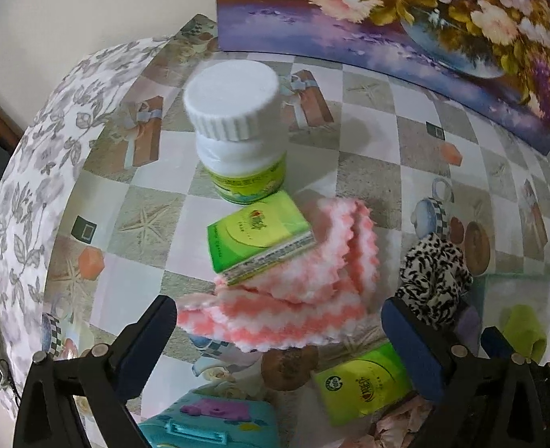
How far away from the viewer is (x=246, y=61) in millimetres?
115

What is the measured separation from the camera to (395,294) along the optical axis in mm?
159

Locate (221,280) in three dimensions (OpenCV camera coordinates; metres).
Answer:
(-0.037, 0.038, 0.164)

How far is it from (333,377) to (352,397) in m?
0.022

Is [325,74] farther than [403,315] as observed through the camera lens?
Yes

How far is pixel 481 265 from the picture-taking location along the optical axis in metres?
0.175

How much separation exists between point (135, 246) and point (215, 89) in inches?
5.76

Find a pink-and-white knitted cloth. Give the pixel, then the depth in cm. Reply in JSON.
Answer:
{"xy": [298, 298], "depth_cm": 14.2}

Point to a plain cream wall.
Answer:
[98,0]

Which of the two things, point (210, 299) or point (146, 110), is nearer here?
point (210, 299)

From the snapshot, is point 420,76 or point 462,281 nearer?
point 462,281

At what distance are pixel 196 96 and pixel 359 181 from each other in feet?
0.496

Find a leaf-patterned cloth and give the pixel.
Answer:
(37,177)

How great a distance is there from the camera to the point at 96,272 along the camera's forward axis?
6.83 inches

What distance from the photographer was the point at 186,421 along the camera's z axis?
0.087 metres

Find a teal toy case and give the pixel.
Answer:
(214, 438)

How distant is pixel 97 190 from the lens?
0.192m

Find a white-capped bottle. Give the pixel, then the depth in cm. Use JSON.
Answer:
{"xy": [234, 129], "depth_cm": 10.9}

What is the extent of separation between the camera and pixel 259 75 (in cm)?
11.1

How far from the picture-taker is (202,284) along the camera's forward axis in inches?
7.02

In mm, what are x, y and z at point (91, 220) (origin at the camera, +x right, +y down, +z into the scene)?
(-172, -4, 184)

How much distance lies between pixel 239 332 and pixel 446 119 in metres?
0.319
